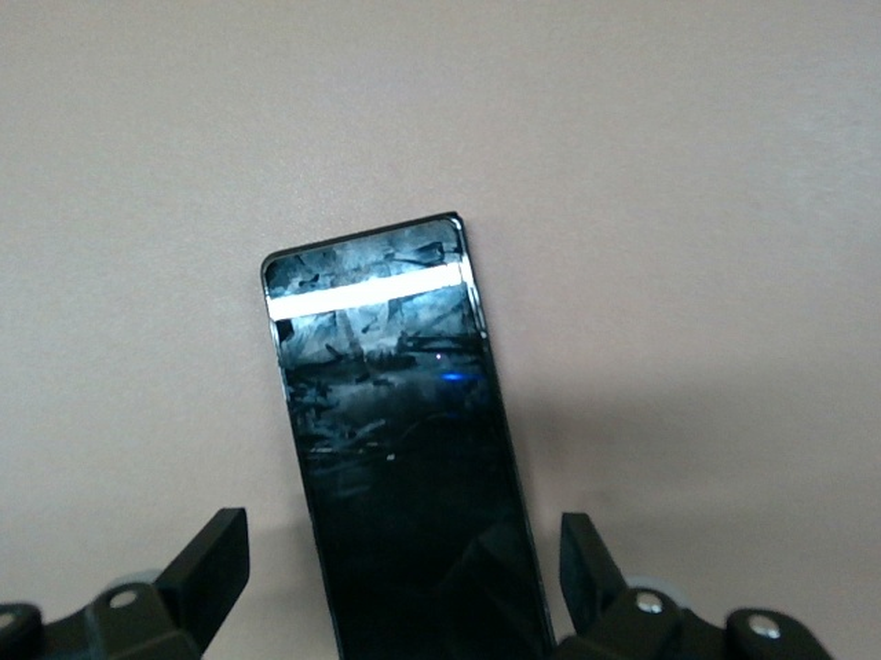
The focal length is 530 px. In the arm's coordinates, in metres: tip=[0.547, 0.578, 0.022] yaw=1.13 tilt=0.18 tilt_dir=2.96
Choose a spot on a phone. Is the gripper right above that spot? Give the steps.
Phone: at (399, 440)
Going straight down, the gripper lands at: (411, 517)
Offset right in the picture ≈ -0.004 m
Offset up in the picture ≈ 0.025 m
Picture right, in the arm's axes = (cos(yaw), sin(yaw)) = (cos(1.13), sin(1.13)) = (0.427, 0.904)
Picture up, in the arm's axes = (-sin(yaw), cos(yaw)) = (-0.904, 0.427)
Move = offset right × picture right + offset up × picture up = -0.004 × (0.427, 0.904) + 0.025 × (-0.904, 0.427) = (-0.024, 0.007) m
Goal = tip + move = (0.547, 0.578) + (-0.024, 0.007) = (0.523, 0.585) m
Length of the move = √((-0.024)² + 0.007²) = 0.025 m
Lined up (within 0.02 m)? 0.025 ≥ 0.02, so no
